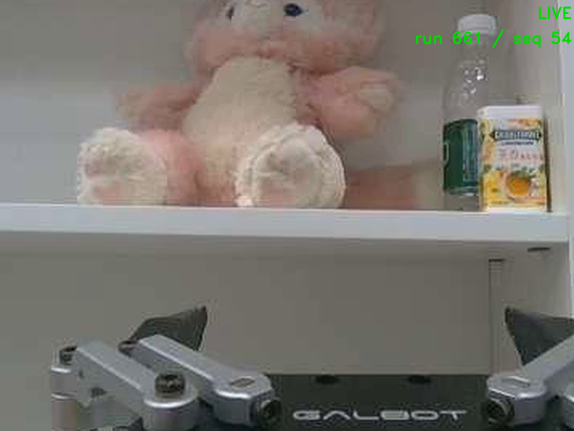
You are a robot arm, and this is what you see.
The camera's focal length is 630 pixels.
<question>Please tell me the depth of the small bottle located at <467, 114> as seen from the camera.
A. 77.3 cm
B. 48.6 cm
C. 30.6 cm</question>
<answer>B</answer>
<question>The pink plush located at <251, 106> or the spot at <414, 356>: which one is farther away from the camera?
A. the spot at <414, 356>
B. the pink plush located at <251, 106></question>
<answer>A</answer>
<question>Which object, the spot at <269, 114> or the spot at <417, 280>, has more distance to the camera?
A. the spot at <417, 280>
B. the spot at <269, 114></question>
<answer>A</answer>
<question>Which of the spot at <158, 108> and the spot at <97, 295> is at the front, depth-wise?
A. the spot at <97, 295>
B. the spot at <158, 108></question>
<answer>B</answer>
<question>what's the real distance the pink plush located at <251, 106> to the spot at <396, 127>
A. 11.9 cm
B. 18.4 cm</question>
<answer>B</answer>
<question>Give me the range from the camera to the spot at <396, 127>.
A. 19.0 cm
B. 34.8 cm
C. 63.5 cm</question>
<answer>C</answer>
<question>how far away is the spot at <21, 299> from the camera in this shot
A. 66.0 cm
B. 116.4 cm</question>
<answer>A</answer>
